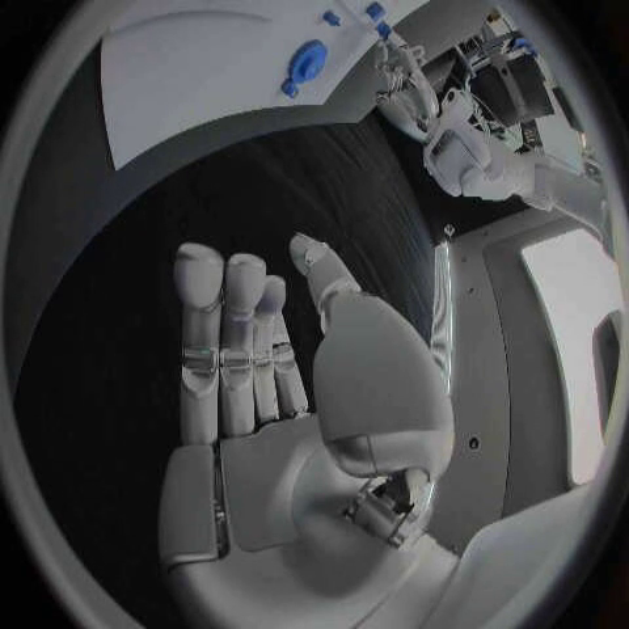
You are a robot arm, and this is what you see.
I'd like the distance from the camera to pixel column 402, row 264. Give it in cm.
147 cm
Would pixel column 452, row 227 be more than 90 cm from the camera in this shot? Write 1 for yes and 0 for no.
1
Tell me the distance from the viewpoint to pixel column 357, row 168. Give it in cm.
116 cm
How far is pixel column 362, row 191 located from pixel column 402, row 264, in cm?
67 cm
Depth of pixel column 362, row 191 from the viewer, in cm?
116 cm
